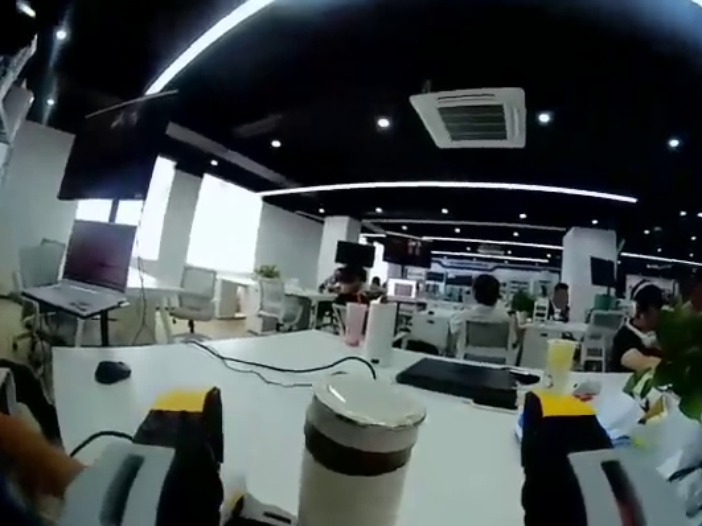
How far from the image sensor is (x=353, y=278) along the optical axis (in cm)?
235.2

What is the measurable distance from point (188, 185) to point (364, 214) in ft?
12.403

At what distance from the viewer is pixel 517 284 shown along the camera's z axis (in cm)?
491.4

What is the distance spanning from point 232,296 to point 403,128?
366.7 cm

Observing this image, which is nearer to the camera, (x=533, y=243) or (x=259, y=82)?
(x=259, y=82)

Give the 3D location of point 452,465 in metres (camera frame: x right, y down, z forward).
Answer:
(0.157, 0.325, 0.337)

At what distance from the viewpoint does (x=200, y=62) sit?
6.572 feet

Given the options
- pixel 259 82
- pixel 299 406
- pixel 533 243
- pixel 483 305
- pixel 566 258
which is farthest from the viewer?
pixel 533 243

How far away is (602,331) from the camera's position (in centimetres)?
175.1

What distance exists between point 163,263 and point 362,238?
167.97 inches

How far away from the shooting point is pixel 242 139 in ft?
12.141

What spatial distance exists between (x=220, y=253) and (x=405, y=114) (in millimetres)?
4077

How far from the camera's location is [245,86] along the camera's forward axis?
2.470m

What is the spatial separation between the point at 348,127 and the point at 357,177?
1555 mm

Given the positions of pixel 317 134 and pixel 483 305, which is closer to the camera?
pixel 483 305

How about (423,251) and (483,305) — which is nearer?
(483,305)

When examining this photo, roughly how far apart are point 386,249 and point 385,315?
7.362 feet

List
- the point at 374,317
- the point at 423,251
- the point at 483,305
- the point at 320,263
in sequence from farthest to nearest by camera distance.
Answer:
the point at 320,263 > the point at 423,251 > the point at 483,305 > the point at 374,317

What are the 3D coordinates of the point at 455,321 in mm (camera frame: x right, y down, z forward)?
(863, 488, 2167)

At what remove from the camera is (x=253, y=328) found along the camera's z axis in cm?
383.2

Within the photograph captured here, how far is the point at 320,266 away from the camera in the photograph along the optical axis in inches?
250.95

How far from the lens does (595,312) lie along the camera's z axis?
1.817 m

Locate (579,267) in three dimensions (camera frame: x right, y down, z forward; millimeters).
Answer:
(4133, 62, 3818)
